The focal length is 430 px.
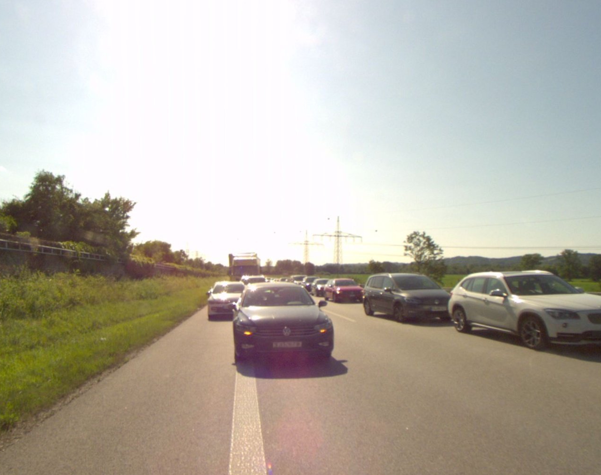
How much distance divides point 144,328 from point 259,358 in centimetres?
785

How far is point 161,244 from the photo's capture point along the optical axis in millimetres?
51379

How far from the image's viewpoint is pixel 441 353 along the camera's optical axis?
9.16 meters

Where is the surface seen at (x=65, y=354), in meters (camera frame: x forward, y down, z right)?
(8.83, 2.62, -5.31)

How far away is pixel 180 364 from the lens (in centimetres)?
801

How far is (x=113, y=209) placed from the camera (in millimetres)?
27422

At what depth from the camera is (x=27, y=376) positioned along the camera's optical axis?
22.4ft

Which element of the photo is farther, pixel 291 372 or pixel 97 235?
pixel 97 235

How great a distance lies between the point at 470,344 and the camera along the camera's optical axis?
10440 millimetres

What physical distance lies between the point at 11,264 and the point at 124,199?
1581cm

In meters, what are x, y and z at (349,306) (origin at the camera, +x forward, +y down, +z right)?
(23.65, 3.80, 2.55)

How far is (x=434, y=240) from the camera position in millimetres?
67814

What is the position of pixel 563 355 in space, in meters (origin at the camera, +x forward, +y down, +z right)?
(8.87, 2.34, 5.02)

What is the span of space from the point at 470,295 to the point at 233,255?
30.8 metres

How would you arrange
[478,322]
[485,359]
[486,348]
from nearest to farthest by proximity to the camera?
[485,359] → [486,348] → [478,322]

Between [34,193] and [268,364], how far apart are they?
18532mm

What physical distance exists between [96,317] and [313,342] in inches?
422

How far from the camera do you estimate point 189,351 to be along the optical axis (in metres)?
9.53

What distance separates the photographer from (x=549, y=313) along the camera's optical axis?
8.59m

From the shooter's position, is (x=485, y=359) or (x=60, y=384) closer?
(x=60, y=384)

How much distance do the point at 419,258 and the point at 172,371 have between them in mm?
63746

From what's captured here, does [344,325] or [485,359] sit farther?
[344,325]

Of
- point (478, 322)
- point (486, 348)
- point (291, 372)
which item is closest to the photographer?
point (291, 372)
